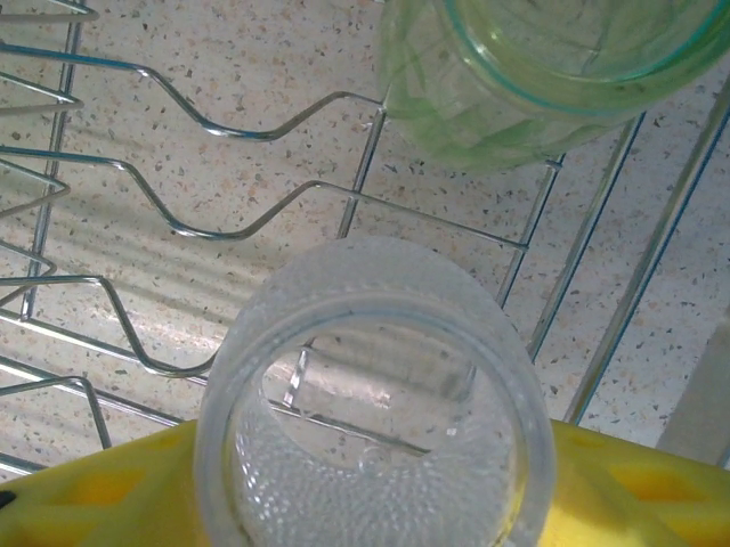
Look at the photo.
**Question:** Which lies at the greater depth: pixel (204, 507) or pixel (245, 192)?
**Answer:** pixel (245, 192)

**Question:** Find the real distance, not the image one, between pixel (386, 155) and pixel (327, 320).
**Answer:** 4.9 inches

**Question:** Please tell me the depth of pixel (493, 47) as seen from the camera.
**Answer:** 3.0 inches

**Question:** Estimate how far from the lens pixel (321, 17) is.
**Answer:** 6.7 inches

